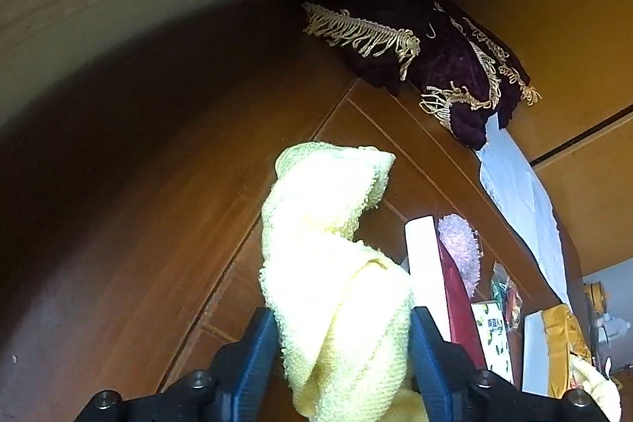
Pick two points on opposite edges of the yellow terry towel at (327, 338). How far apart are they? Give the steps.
Actual span ≈ 4.2 cm
Endpoints: (281, 346), (408, 326)
Span in the image = sqrt((408 - 281)^2 + (346 - 326)^2) = 129 px
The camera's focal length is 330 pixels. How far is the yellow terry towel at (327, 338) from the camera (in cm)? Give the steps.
Depth = focal length * actual span / span in the image = 330 * 4.2 / 129 = 10.7 cm
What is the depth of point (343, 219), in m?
0.13
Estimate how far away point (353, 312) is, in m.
0.10
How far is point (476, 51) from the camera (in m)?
0.32
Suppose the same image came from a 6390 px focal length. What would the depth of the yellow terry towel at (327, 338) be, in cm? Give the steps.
Depth = focal length * actual span / span in the image = 6390 * 4.2 / 129 = 208.0 cm
